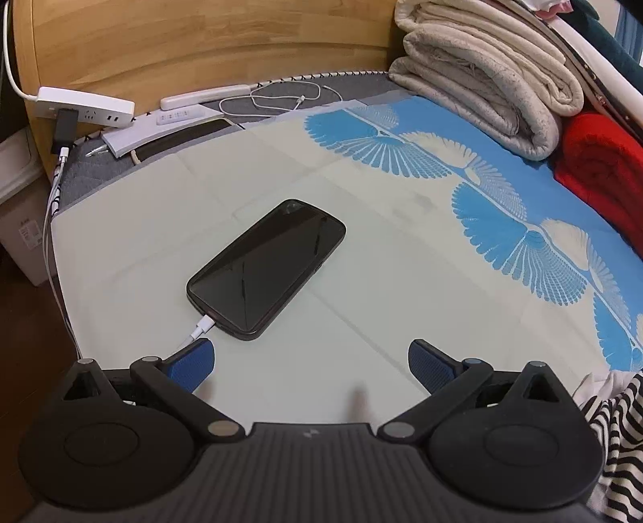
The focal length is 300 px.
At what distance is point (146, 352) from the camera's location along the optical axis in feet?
0.708

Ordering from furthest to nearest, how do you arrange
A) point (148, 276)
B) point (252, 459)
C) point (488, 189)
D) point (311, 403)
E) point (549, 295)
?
point (488, 189) → point (549, 295) → point (148, 276) → point (311, 403) → point (252, 459)

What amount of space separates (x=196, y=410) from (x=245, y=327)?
17.3 cm

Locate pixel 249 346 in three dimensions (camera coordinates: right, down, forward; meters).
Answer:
(-0.053, 0.062, 0.233)

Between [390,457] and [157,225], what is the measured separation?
12.89 inches

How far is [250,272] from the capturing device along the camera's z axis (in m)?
0.270

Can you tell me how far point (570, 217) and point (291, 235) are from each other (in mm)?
602

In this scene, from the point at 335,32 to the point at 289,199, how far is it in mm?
626

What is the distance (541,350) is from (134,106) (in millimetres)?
721

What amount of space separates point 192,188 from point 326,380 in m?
0.277

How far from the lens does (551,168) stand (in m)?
0.615

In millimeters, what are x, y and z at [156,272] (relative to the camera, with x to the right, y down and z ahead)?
(-155, 3, 265)

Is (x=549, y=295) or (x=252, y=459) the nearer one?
(x=252, y=459)

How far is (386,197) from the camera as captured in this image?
377mm

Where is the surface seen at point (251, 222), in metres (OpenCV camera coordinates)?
(-0.068, -0.051, 0.318)

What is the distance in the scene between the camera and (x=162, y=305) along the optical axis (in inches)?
9.64

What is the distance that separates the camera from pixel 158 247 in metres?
0.284

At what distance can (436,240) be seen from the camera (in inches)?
13.25

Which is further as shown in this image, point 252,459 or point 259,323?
point 259,323

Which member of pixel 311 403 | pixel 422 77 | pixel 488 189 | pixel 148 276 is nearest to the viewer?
pixel 311 403

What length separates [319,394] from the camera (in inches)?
8.48

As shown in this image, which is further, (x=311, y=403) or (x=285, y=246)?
(x=285, y=246)

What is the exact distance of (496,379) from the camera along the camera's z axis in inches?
3.20
